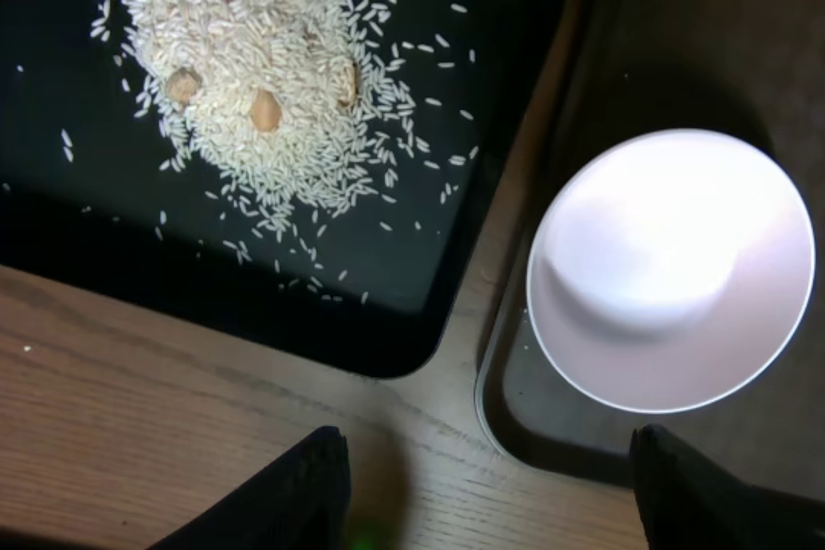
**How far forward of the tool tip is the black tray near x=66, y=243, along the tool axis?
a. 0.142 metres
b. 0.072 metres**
a

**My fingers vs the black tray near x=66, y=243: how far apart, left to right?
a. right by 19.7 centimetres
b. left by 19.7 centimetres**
b

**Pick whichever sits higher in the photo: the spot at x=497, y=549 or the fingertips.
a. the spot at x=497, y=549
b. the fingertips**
b

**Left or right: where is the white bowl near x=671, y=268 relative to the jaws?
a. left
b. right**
b

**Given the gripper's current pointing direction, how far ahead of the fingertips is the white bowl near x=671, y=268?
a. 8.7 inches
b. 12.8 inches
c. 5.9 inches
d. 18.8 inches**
c

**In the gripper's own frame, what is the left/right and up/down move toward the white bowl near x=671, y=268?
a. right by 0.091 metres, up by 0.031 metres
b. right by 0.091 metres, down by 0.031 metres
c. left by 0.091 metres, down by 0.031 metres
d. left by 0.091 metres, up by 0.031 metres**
b

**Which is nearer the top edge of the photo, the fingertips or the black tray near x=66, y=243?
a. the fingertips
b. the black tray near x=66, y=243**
b

